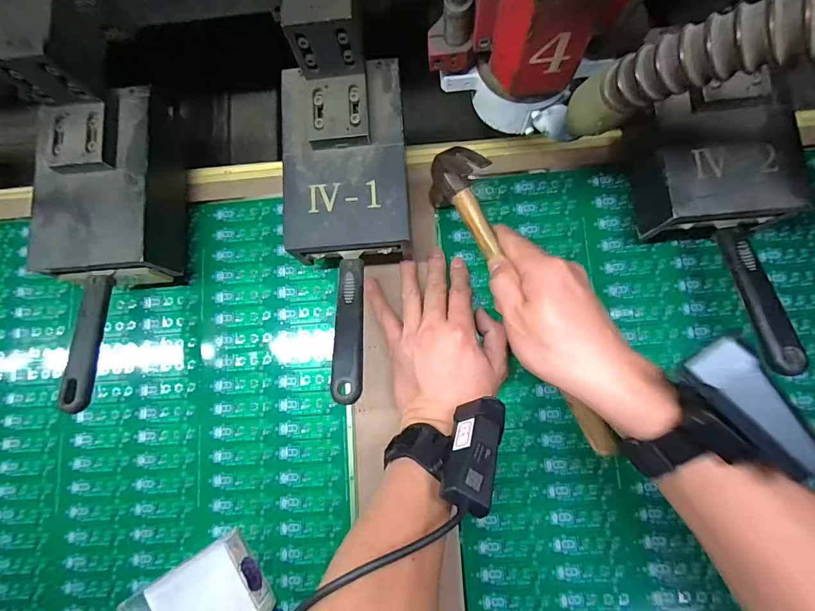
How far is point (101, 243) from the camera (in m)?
0.322
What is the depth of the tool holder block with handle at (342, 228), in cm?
32.6
